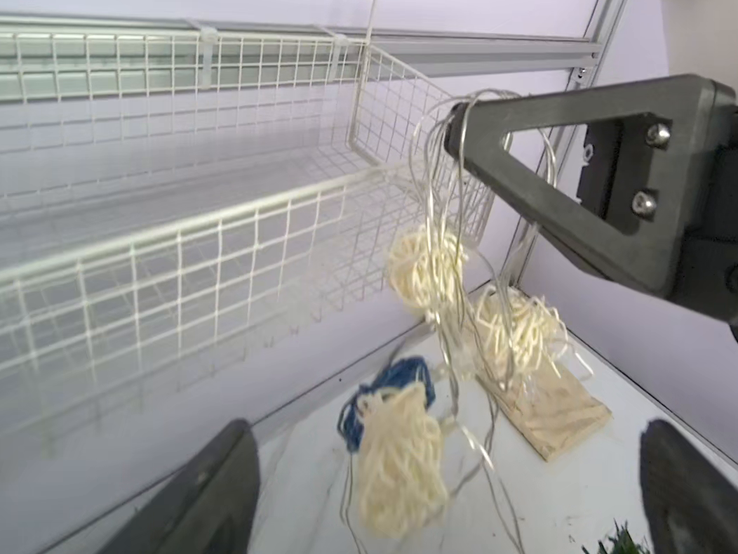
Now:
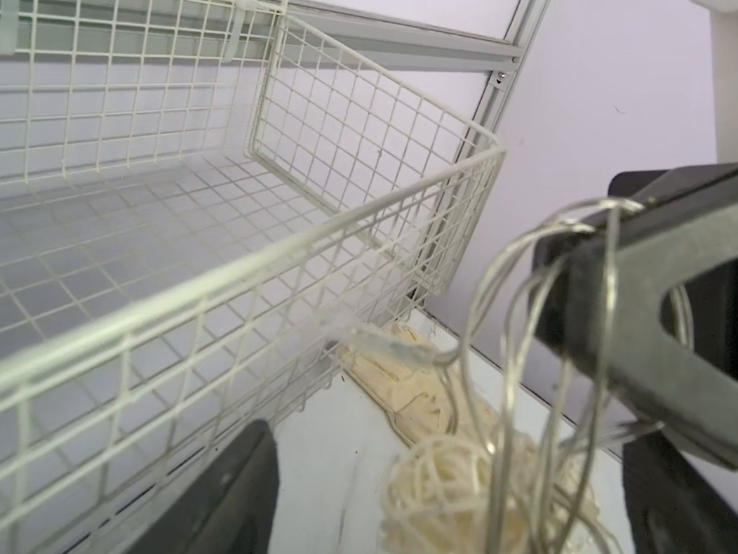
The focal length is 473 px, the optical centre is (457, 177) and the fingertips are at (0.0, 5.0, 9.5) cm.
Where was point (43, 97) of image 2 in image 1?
[223, 112]
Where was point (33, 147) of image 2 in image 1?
[219, 143]
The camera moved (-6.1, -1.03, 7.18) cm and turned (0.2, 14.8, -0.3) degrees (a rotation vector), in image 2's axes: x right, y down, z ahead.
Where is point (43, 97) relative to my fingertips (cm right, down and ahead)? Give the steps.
Same point in image 1: (223, 112)
Lens distortion: small
Without the rotation = (223, 112) rotated by (-0.2, -14.8, 0.3) degrees = (45, 100)
Parallax in y = 100 - 97 = 3 px, too small to triangulate
Estimated depth: about 19.1 cm
Right of the camera: about -16.8 cm
Down from the camera: about -3.1 cm
From the fingertips = (right, down, depth) - fingertips = (-16.8, -3.1, 19.1) - (0.0, 5.0, 9.5) = (-16.8, -8.1, 9.6) cm
Between the fingers? no
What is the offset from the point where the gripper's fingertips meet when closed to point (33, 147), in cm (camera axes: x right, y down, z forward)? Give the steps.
Same point in image 1: (219, 143)
Lens distortion: small, but non-square pixels can throw off triangulation
Estimated depth: about 20.1 cm
Right of the camera = (x - centre x) * depth / focal length = (33 - 457) * 20.1 / 473 = -18.0 cm
Down from the camera = (y - centre y) * depth / focal length = (147 - 177) * 20.1 / 473 = -1.3 cm
From the fingertips = (right, down, depth) - fingertips = (-18.0, -1.3, 20.1) - (0.0, 5.0, 9.5) = (-18.0, -6.3, 10.6) cm
Between the fingers? no
